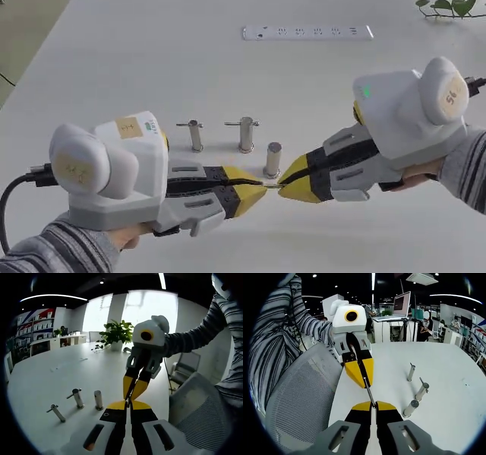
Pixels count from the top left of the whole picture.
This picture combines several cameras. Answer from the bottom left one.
- Compute the norm of the vector from the surface at (151, 427) to the pins located at (78, 398).
- 20 centimetres
- Estimate the camera's range to the pins located at (78, 398).
- 18 centimetres
- From where this photo was taken, how far away is the surface at (87, 331)?
- 355 centimetres
- Which sits closer to the camera, the surface at (151, 427) or the surface at (158, 383), in this frame?
- The surface at (151, 427)
- How far back from the surface at (85, 368) is the surface at (193, 354) along the optical axis?
- 87 centimetres
- Depth reading at the surface at (60, 352)?
- 61 centimetres
